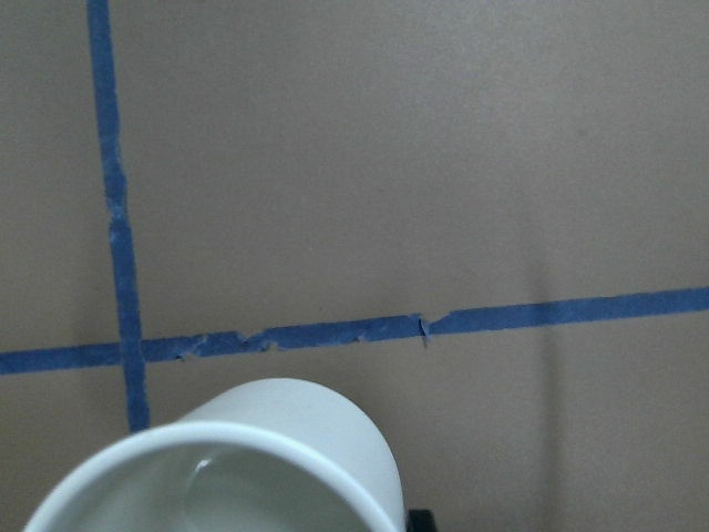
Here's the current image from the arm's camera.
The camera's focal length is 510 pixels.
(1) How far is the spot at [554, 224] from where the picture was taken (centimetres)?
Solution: about 21.5 cm
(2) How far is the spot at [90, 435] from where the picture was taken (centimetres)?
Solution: about 22.0 cm
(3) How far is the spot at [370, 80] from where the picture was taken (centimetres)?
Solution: about 21.9 cm
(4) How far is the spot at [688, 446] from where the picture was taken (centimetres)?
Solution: about 21.0 cm
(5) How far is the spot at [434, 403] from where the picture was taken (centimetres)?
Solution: about 21.5 cm
